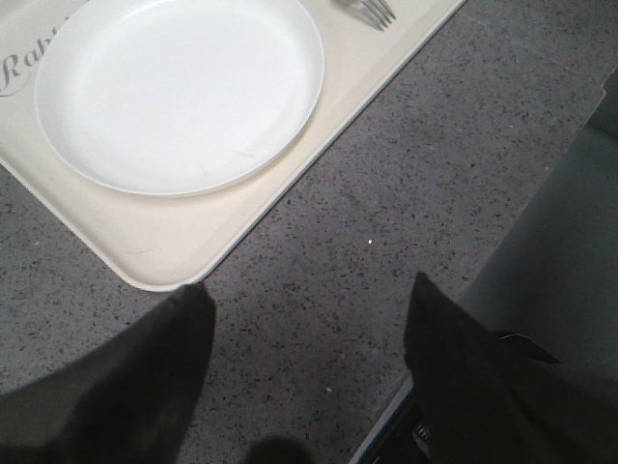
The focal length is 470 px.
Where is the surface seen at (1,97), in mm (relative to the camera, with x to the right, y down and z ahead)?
(-209, -77, 324)

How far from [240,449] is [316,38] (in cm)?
24.8

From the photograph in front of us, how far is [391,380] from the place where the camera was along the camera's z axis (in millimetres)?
243

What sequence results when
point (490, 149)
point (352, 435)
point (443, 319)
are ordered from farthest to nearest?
point (490, 149), point (352, 435), point (443, 319)

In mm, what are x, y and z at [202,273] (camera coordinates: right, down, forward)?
(-60, 35, 263)

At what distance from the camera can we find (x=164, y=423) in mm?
92

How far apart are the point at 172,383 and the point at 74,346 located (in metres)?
0.192

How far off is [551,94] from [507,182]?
7.5 centimetres

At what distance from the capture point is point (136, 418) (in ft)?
0.268

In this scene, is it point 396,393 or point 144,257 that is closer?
point 396,393

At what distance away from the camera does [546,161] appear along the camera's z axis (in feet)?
0.956

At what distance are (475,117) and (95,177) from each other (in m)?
0.239

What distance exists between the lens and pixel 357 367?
24.6cm

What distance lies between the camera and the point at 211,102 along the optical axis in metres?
0.314

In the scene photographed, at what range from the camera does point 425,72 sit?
32.2 cm

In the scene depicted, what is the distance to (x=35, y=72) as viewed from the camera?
13.07 inches

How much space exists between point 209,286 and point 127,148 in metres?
0.107

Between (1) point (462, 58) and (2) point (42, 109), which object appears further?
(1) point (462, 58)

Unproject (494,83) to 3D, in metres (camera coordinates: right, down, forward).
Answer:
(0.123, -0.084, 0.317)

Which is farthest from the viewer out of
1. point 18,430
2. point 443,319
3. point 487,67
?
point 487,67

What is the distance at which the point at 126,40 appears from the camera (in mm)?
339

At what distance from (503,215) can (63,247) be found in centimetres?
25.8

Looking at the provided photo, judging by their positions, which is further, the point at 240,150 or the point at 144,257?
the point at 240,150
